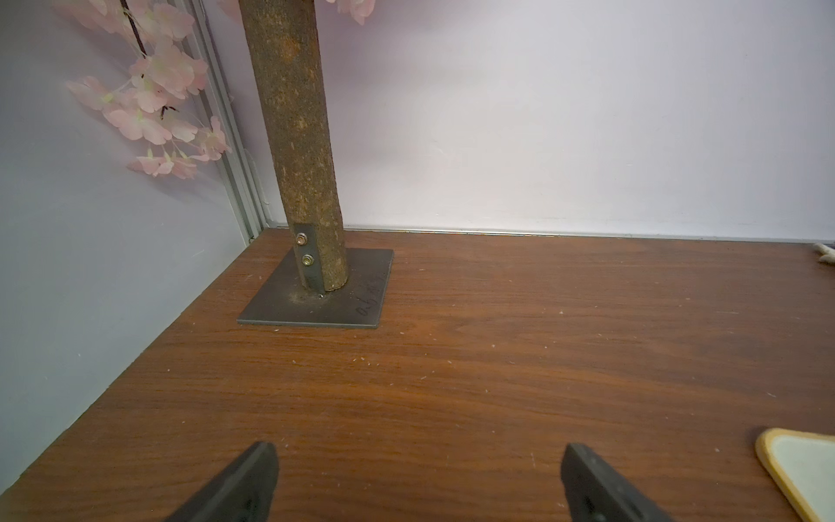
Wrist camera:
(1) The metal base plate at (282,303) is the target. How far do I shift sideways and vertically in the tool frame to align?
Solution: left by 14.5 cm, then down by 7.4 cm
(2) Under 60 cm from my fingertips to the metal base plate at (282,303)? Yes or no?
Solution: yes
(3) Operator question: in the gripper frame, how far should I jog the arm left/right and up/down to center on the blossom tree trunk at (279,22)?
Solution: left by 9.4 cm, then up by 14.5 cm
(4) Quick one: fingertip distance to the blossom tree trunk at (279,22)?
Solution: 25.6 cm
